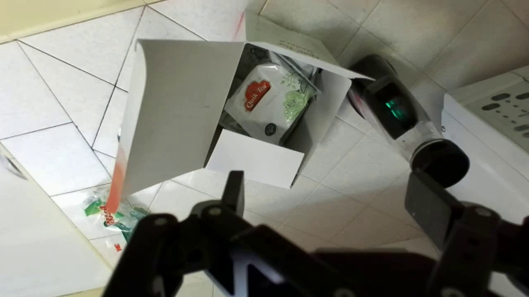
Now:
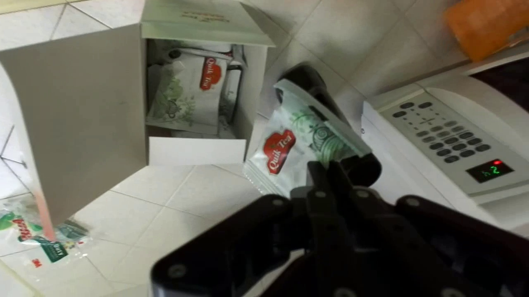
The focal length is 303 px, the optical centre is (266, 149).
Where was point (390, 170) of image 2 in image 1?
[480, 171]
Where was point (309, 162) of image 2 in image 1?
moved
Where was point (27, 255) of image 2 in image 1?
[110, 239]
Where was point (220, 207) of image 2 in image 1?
[282, 207]
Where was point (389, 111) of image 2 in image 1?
[477, 104]
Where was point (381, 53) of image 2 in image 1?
[466, 38]
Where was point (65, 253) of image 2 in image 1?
hidden
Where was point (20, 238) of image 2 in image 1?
[105, 223]
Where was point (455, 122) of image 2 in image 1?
out of view
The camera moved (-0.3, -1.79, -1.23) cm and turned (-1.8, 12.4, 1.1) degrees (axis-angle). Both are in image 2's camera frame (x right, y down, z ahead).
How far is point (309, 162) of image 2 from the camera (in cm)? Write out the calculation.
Match in image 1: it moved, so can't triangulate
Depth by eye ≈ 16.5 cm
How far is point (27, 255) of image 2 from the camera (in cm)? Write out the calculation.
Match in image 1: (110, 239)
Lens distortion: small
With the camera's turn undone = (110, 239) rotated by (1.8, -12.4, -1.1) degrees = (19, 246)
Parallax in y = 246 - 255 = -9 px, too small to triangulate
Depth by eye ≈ 48.0 cm
